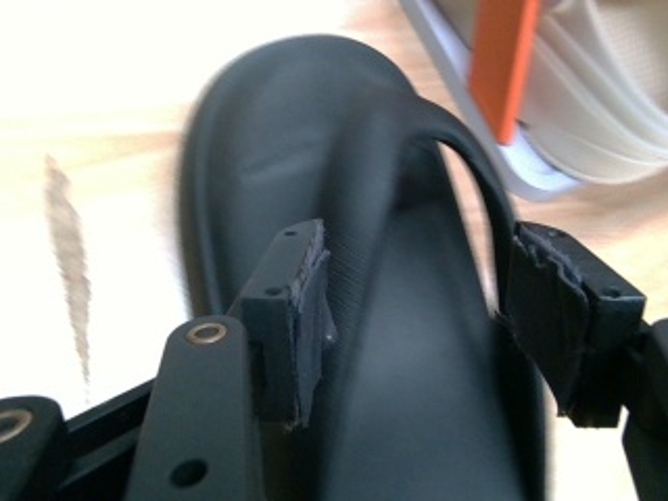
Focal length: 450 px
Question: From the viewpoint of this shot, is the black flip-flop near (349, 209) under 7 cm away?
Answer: no

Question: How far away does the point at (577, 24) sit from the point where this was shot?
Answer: 19.3 cm

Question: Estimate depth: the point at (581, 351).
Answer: 7.4 cm

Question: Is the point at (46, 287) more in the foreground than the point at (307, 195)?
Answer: yes

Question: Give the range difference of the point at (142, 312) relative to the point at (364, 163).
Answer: 3.1 cm

